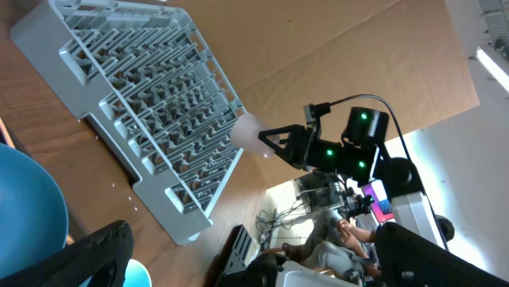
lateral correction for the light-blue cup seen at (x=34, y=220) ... left
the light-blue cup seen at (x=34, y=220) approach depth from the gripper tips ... 17.9 centimeters
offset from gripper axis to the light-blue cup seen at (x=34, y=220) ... 28.3 centimeters to the left, 15.9 centimeters down
